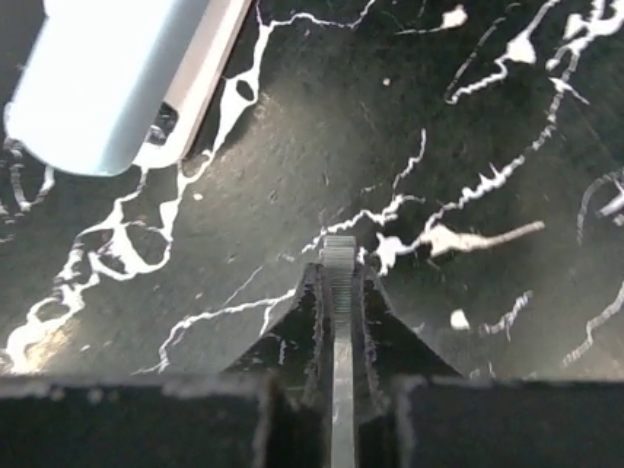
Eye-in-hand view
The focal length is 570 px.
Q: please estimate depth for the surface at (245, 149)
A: Its depth is about 0.18 meters.
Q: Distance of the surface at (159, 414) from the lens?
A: Maybe 0.03 meters.
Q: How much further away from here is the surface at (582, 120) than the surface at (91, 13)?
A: 0.02 meters.
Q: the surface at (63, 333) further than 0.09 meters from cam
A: yes
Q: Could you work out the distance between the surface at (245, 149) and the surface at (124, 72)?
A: Around 0.05 meters, point to point.
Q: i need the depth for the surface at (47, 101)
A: About 0.14 meters from the camera.
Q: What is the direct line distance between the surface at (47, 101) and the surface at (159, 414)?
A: Somewhere around 0.12 meters.
